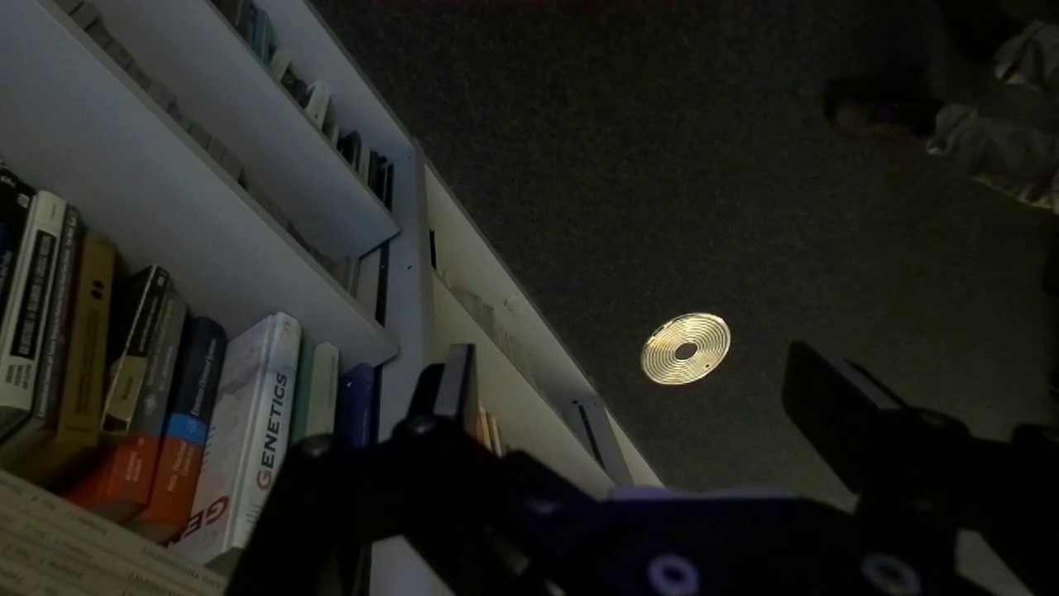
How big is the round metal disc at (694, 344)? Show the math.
True size ≈ 31.5 cm
Endpoints: (644, 370), (728, 328)
Size in pixels = √((728 − 644)² + (370 − 328)²) = 94 px
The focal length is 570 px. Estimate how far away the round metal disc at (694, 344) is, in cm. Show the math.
Depth = focal length × true size / size in pixels = 570 × 31.5 / 94 = 191.0 cm
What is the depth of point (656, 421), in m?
2.123
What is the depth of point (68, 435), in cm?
43.3
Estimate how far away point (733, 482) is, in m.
2.425
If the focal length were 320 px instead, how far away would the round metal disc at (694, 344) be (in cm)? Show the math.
Depth = focal length × true size / size in pixels = 320 × 31.5 / 94 = 107.2 cm
